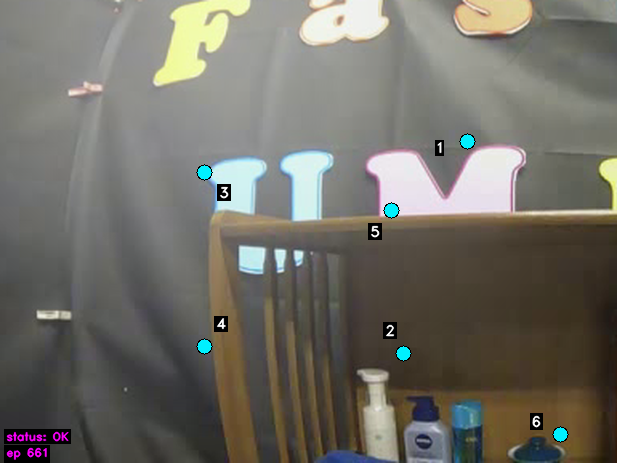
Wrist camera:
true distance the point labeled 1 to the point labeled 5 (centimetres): 23.7
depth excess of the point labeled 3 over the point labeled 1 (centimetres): 23.1
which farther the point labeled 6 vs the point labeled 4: point labeled 4
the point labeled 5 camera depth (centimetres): 113.1
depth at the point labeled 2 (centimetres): 76.5
